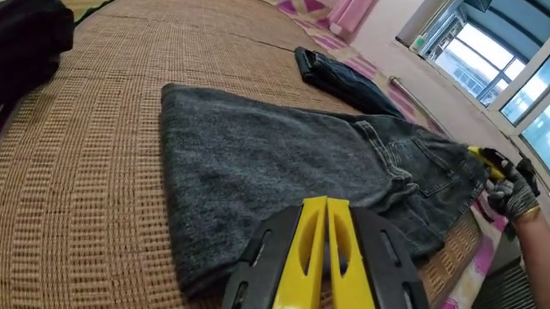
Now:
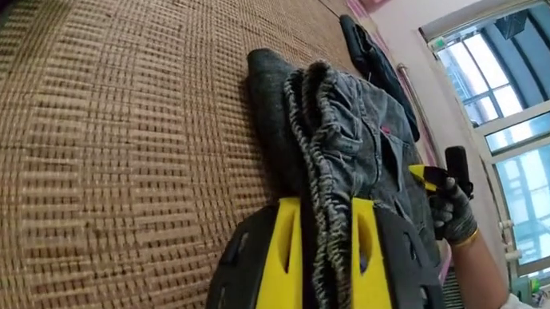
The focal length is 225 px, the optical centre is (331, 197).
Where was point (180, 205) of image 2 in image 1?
[100, 182]
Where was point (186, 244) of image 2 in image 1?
[97, 202]
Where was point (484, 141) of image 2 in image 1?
[501, 115]
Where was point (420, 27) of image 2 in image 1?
[396, 36]
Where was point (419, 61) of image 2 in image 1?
[407, 66]
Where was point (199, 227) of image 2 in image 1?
[108, 193]
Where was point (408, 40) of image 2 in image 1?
[390, 52]
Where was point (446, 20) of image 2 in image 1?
[417, 18]
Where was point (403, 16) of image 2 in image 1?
[378, 33]
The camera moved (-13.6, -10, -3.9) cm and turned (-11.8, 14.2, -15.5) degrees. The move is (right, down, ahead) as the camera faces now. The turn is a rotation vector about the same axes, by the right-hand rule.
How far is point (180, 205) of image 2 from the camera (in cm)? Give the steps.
Same point in image 1: (100, 182)
Lens distortion: too large to triangulate
Estimated depth ~ 11.3 cm
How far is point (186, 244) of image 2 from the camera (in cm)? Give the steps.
Same point in image 1: (97, 202)
Lens distortion: too large to triangulate
Estimated depth ~ 10.9 cm
